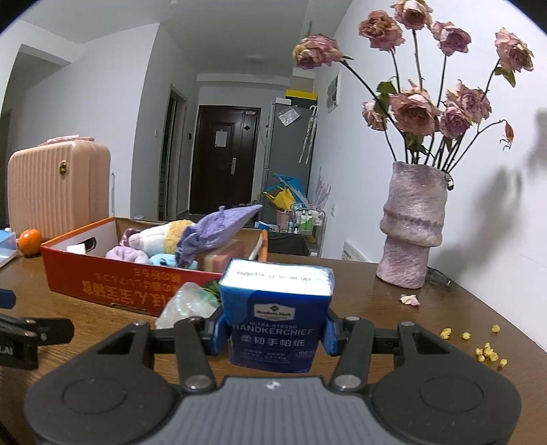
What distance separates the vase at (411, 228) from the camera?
around 0.42 meters
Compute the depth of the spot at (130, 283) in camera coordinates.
around 0.26 meters
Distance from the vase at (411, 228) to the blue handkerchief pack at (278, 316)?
around 0.40 meters
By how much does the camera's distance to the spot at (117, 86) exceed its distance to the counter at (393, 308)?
around 1.67 meters
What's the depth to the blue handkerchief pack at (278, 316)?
around 0.11 meters
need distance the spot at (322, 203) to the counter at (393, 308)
around 1.87 meters
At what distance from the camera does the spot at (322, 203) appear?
around 2.17 meters
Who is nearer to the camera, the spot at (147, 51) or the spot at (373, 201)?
the spot at (373, 201)
